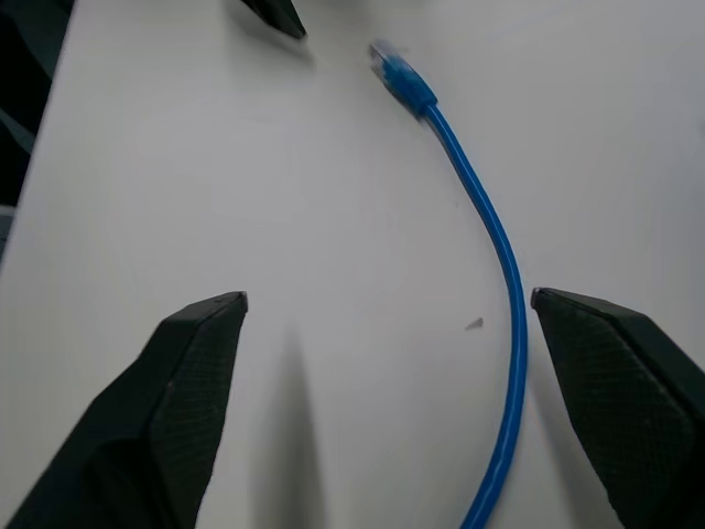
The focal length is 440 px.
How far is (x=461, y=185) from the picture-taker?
0.17 m

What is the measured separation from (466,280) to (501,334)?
0.072 ft

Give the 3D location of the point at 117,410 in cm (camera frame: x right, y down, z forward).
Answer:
(-3.1, 2.0, 5.9)

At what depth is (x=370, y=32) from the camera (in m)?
0.22

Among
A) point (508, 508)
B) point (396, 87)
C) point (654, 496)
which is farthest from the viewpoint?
point (396, 87)

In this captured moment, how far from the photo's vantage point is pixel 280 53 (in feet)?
0.70

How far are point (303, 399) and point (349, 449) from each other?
0.02 metres

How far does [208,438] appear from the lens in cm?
7.6

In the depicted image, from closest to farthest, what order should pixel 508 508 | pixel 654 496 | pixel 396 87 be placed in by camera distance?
pixel 654 496 → pixel 508 508 → pixel 396 87

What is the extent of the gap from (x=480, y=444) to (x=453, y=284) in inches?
2.04

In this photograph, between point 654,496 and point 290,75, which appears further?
point 290,75

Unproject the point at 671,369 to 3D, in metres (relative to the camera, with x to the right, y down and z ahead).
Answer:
(0.048, 0.015, 0.063)

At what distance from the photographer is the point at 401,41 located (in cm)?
21.5

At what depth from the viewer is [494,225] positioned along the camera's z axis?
0.15 metres

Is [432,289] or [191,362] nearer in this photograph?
[191,362]

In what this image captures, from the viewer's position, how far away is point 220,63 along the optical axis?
0.21m

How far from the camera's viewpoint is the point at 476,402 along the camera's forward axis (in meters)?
0.13

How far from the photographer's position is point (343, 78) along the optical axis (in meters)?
0.20

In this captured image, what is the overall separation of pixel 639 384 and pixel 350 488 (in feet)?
0.28

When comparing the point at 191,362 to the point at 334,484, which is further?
the point at 334,484

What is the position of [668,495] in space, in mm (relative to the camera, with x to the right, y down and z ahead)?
(45, 32, 60)

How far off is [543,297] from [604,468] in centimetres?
3.7

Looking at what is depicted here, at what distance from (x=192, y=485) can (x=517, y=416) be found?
0.294 feet
